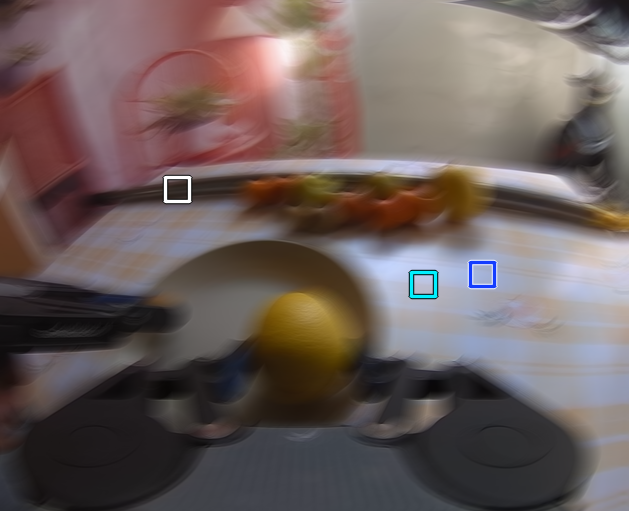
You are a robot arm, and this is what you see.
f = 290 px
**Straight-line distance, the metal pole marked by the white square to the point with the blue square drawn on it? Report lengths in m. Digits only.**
0.455

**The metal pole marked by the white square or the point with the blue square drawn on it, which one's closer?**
point with the blue square drawn on it

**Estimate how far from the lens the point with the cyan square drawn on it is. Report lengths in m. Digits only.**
0.225

